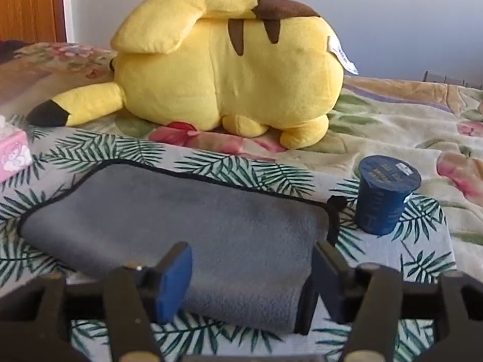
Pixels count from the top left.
Prompt: Suppose a bug flipped the camera feed horizontally. Would the grey underside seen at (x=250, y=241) then show up to the left or right of the dark blue cup?
Response: Right

Prompt: In a top-to-bottom list of what's in the photo, would the dark blue cup be placed ahead of the grey underside?
Response: Yes

Prompt: Would turning the camera left swing it away from or toward the dark blue cup?
Response: Away from

